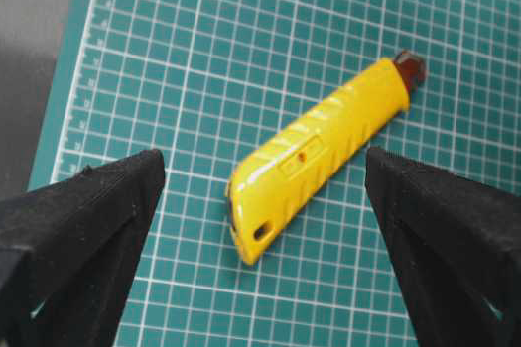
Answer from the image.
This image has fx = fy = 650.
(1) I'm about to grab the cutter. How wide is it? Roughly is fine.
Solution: approximately 3 cm
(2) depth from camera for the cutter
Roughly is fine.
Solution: approximately 30 cm
